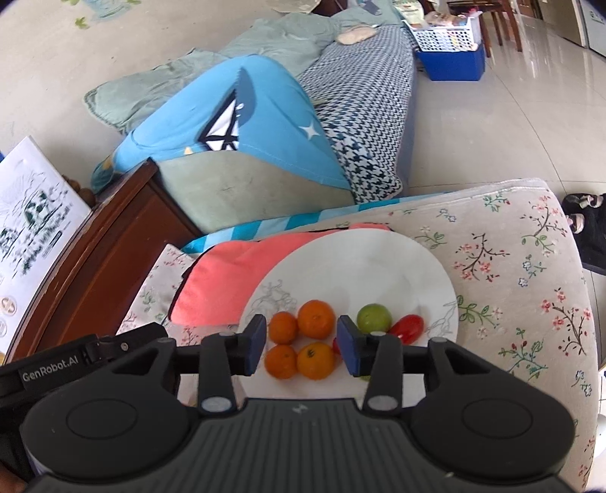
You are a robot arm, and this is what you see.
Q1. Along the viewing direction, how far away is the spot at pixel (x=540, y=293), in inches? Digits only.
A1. 6.7

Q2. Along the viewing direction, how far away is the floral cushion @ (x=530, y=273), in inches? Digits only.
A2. 7.3

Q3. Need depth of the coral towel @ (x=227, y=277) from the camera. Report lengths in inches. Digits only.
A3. 13.3

